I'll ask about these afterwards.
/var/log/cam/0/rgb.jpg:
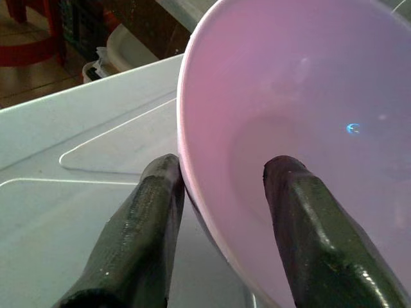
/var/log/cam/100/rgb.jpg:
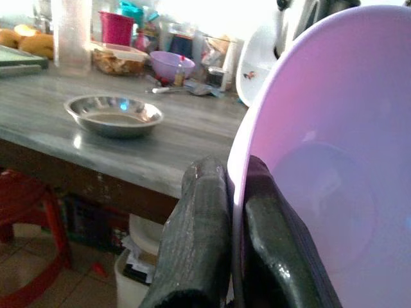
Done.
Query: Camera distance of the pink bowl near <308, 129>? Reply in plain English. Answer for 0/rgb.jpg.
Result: Roughly 6.1 inches.
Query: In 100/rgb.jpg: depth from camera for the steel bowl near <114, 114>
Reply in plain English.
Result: Looks like 16.5 inches.
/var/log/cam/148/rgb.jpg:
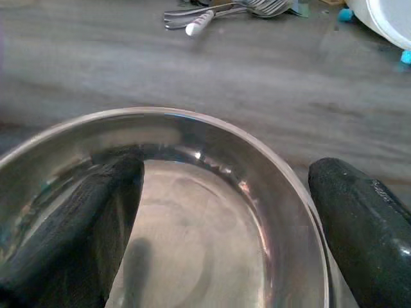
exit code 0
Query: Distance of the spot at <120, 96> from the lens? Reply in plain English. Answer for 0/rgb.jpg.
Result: Maybe 5.6 inches.
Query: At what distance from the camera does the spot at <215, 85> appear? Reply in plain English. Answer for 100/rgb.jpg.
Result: It's 32.8 inches away.
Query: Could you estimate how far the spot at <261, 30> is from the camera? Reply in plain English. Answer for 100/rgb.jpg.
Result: I'd estimate 27.6 inches.
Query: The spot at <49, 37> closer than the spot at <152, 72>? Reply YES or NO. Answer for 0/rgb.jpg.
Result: NO
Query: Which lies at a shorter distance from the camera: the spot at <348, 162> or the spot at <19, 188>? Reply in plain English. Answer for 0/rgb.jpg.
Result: The closer one is the spot at <19, 188>.
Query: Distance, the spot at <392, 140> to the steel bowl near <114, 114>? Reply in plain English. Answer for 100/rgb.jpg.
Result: Roughly 14.9 inches in a straight line.
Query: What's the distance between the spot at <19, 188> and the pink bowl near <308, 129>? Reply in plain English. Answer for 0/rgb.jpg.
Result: It comes to 5.7 inches.
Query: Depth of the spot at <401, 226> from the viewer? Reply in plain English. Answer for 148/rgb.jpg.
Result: 2.3 inches, roughly.
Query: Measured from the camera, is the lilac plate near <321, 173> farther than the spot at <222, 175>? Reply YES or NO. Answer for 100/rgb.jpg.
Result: YES
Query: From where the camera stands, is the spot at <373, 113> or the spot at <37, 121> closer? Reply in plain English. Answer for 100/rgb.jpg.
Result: Going with the spot at <373, 113>.
